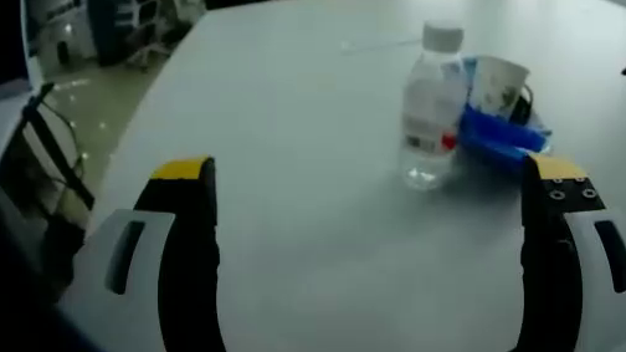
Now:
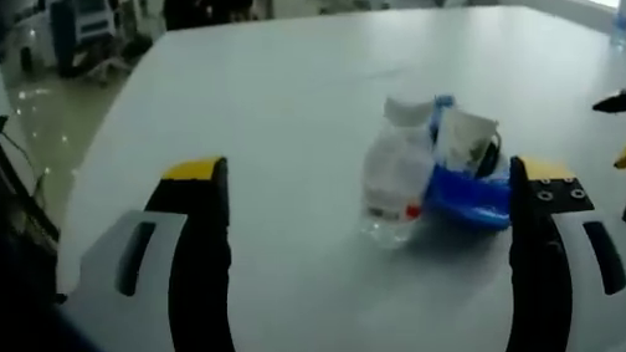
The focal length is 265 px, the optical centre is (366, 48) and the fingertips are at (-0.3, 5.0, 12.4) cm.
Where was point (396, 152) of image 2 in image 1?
[433, 82]
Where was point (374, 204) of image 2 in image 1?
[412, 132]
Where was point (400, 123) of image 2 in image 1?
[436, 49]
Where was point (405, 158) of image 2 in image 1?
[441, 89]
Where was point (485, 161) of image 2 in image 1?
[516, 111]
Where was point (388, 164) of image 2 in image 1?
[425, 95]
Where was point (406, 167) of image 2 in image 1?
[442, 98]
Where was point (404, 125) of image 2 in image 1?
[440, 50]
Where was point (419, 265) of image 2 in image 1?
[452, 205]
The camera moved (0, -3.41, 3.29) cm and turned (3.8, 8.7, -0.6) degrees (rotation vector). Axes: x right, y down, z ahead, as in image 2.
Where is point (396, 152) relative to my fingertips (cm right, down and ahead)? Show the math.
In image 1: (433, 82)
Lens distortion: too large to triangulate
Estimated depth ~ 16.8 cm
Right of the camera ~ 2.0 cm
Down from the camera ~ 7.0 cm
From the fingertips = (right, down, depth) - fingertips = (2.0, 7.0, 16.8) - (-0.3, 5.0, 12.4) = (2.3, 2.0, 4.4) cm
Between the fingers? no
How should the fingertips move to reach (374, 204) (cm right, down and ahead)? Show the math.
In image 1: (412, 132)
Lens distortion: too large to triangulate
Estimated depth ~ 18.2 cm
Right of the camera ~ 0.6 cm
Down from the camera ~ 12.3 cm
From the fingertips = (right, down, depth) - fingertips = (0.6, 12.3, 18.2) - (-0.3, 5.0, 12.4) = (0.9, 7.3, 5.8) cm
Between the fingers? no
